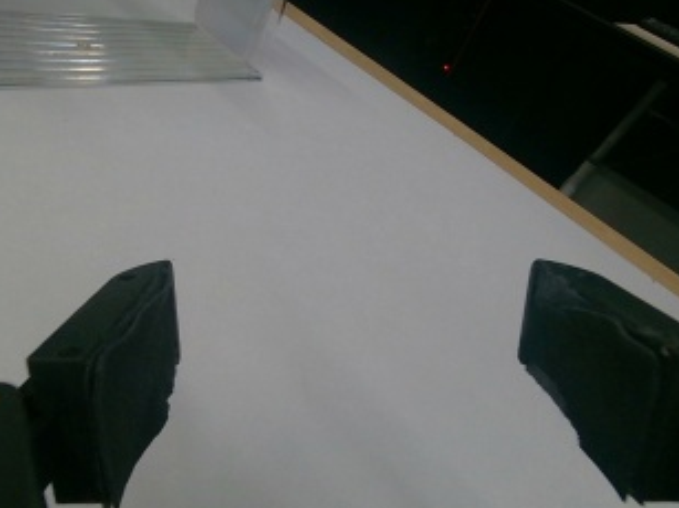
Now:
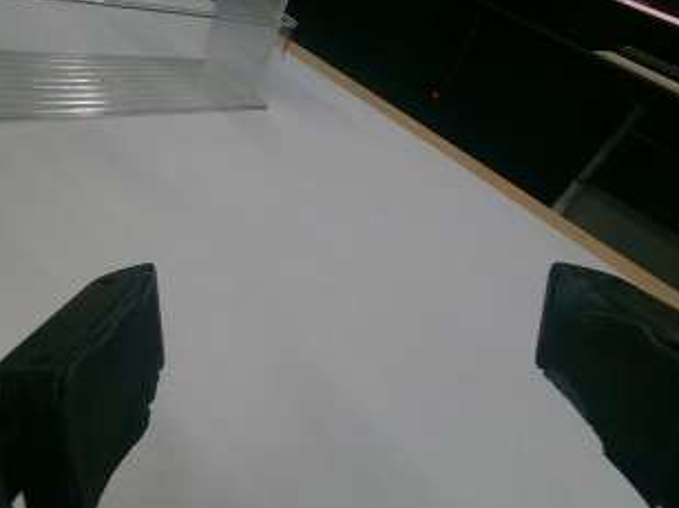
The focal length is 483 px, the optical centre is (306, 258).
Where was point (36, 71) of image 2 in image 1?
[2, 33]
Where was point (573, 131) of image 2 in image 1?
[588, 109]
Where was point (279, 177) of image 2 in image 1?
[271, 157]
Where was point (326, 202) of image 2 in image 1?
[321, 186]
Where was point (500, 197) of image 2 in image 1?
[512, 182]
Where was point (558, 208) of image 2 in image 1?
[567, 190]
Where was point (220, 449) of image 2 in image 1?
[182, 482]
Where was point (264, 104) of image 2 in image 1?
[258, 75]
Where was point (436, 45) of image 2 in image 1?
[448, 14]
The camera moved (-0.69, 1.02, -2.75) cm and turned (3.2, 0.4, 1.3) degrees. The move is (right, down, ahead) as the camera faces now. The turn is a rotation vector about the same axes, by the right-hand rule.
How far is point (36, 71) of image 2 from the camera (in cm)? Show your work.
In image 1: (2, 33)
Lens distortion: small
Without the rotation = (2, 33) rotated by (-3.2, -0.4, -1.3) degrees = (0, 71)
Disparity in x = 0 - 36 = -36 px
Pixels from centre = 0 - 306 = -306 px
Depth = (focal length * move right - pixels from centre * move ahead) / disparity = (483 * (-0.69) - (-306) * (-2.75)) / (-36) = (-333.27 - 841.5) / (-36) = -1174.77 / (-36) = 32.6 cm
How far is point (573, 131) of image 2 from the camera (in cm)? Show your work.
In image 1: (588, 109)
Lens distortion: small
Without the rotation = (588, 109) rotated by (-3.2, -0.4, -1.3) degrees = (576, 132)
Disparity in x = 576 - 573 = 3 px, too small to triangulate
Depth by eye ≈ 149.3 cm
